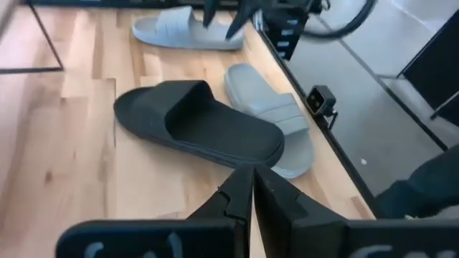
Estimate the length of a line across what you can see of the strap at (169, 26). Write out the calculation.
Physical size ≈ 8.7 cm
Edges: (155, 29), (190, 24)
Size in the image = √((190 − 155)² + (29 − 24)²) = 35 px
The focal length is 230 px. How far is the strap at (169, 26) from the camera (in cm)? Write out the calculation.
Distance = focal length × physical size ÷ size in the image = 230 × 8.7 ÷ 35 = 57.2 cm
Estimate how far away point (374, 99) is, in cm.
209.1
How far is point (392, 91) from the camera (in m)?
2.132
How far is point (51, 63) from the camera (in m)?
0.503
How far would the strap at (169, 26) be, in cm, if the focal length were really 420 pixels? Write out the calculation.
Distance = focal length × physical size ÷ size in the image = 420 × 8.7 ÷ 35 = 104.4 cm
